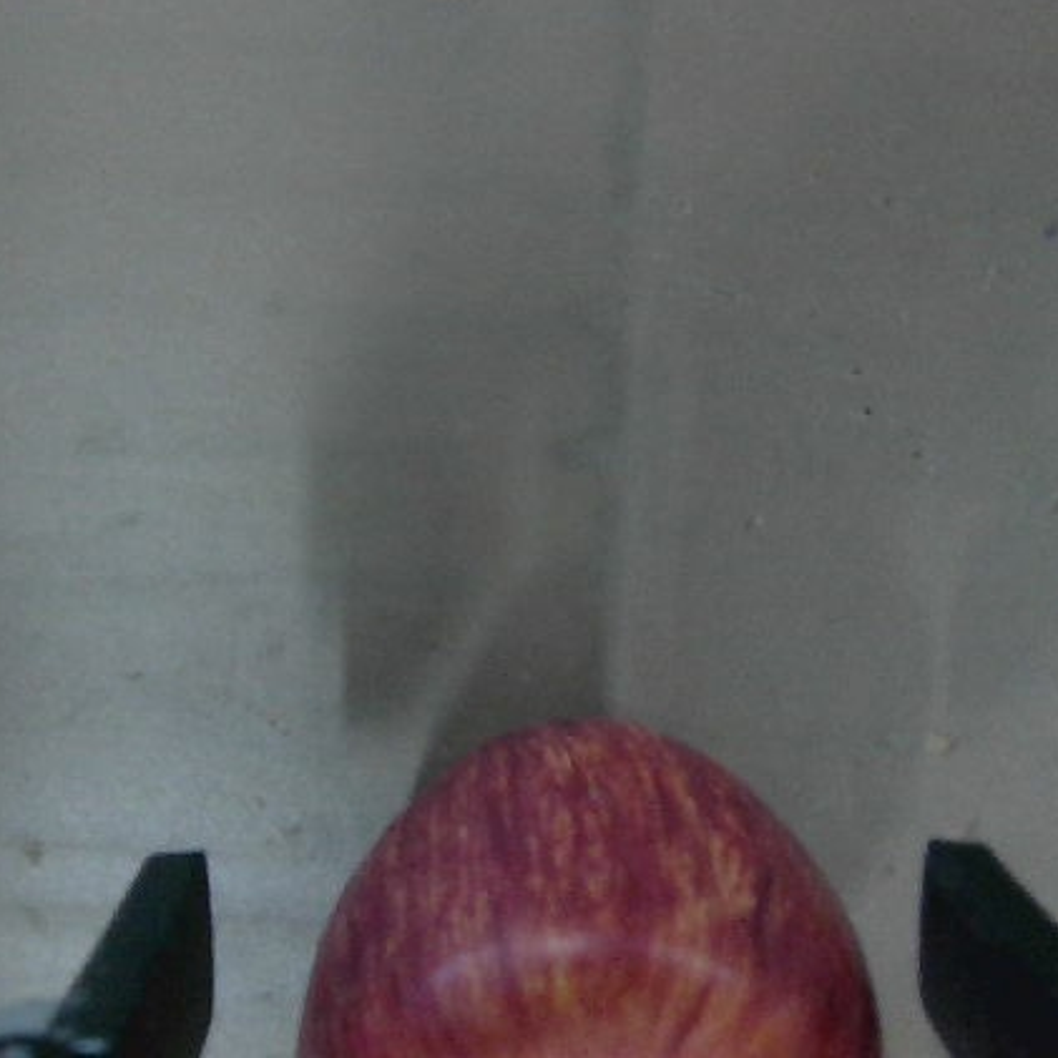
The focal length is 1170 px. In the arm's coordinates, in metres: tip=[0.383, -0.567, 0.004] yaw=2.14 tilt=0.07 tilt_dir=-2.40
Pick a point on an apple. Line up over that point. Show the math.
Apple: at (586, 895)
Where the gripper would land: (558, 872)
Offset right in the picture ≈ 0.000 m
Offset up in the picture ≈ 0.021 m
Picture right, in the arm's axes = (cos(yaw), sin(yaw)) = (cos(2.14), sin(2.14)) = (-0.539, 0.842)
Picture up, in the arm's axes = (-sin(yaw), cos(yaw)) = (-0.842, -0.539)
Move = offset right * picture right + offset up * picture up = 0.000 * (-0.539, 0.842) + 0.021 * (-0.842, -0.539) = (-0.018, -0.011) m
Target = tip + move = (0.383, -0.567) + (-0.018, -0.011) = (0.365, -0.578) m
Length of the move = sqrt((-0.018)^2 + (-0.011)^2) = 0.021 m
Already lined up (within 0.02 m)? 0.021 >= 0.02, so no
